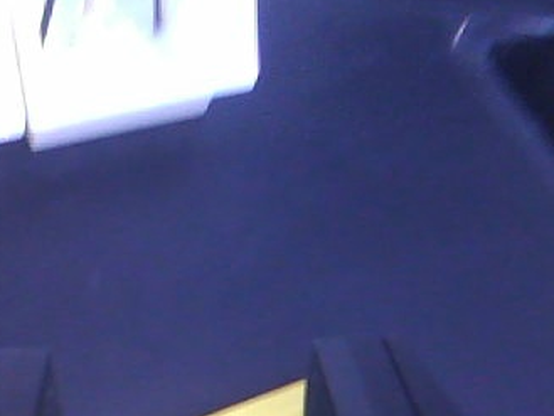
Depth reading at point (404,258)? Point (404,258) sits about 57.8cm away.
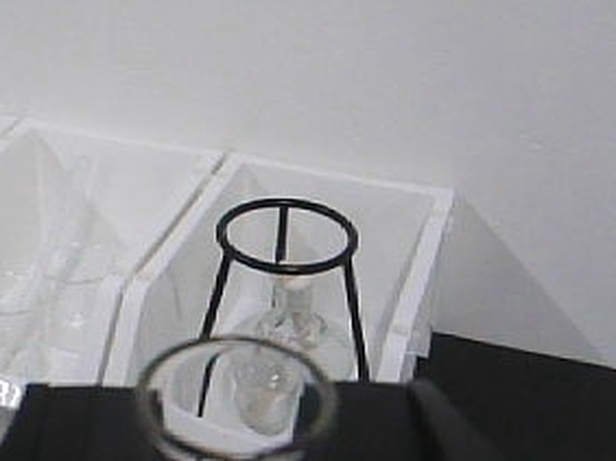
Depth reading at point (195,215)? Point (195,215) sits about 66.6cm away.
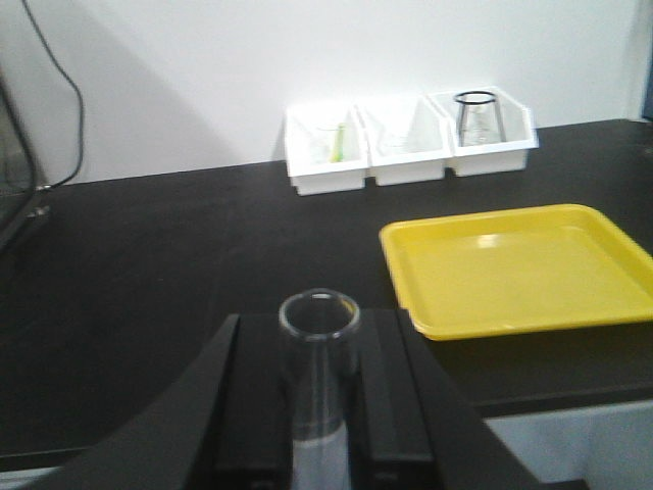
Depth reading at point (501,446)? Point (501,446) sits about 7.4cm away.
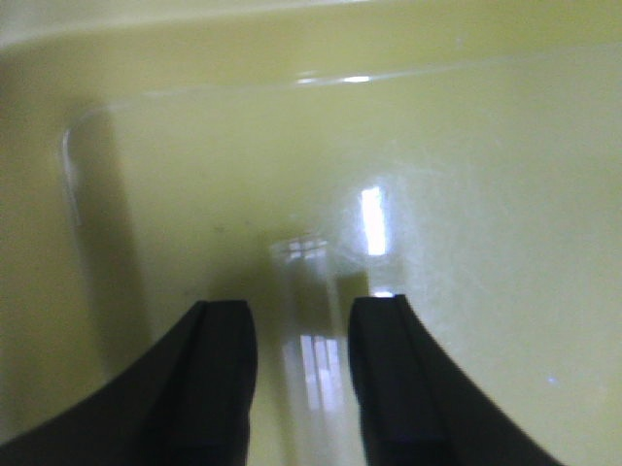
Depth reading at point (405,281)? Point (405,281) sits about 14.0cm away.
